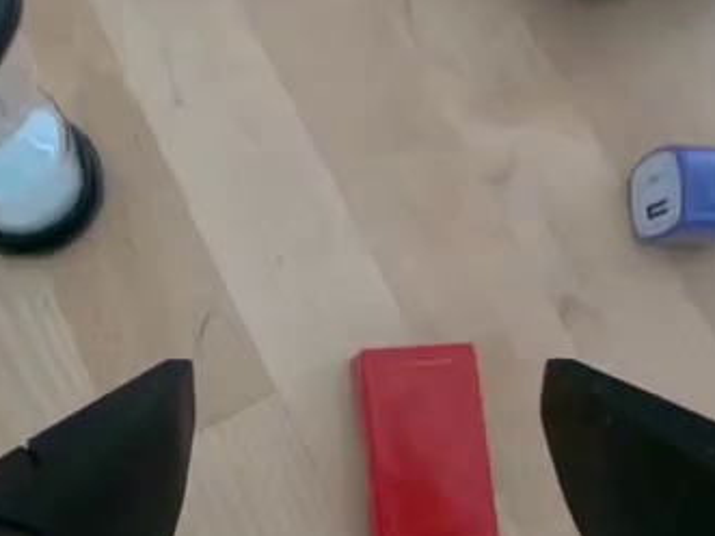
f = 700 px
measured fingertip distance to the small red block at column 433, row 526: 96 millimetres
